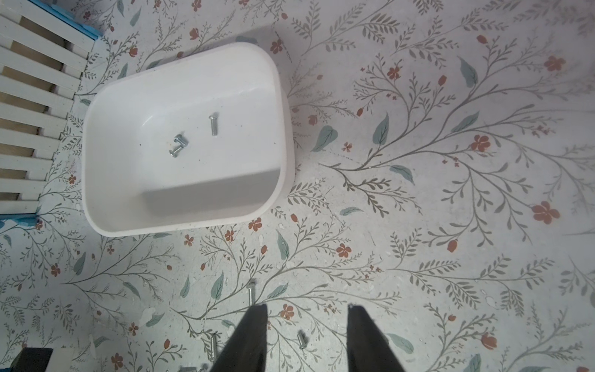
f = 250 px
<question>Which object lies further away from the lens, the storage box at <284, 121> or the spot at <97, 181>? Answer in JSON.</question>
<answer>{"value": "spot at <97, 181>"}</answer>
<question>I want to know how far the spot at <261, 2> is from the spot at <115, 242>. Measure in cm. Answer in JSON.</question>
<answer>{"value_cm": 36.0}</answer>
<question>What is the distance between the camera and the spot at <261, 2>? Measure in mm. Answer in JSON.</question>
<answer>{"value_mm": 316}</answer>
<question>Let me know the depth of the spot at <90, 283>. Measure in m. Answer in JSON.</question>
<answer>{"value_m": 0.368}</answer>
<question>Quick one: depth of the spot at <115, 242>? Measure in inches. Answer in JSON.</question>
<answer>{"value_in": 14.2}</answer>
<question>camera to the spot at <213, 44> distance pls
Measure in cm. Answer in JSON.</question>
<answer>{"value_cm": 33.3}</answer>
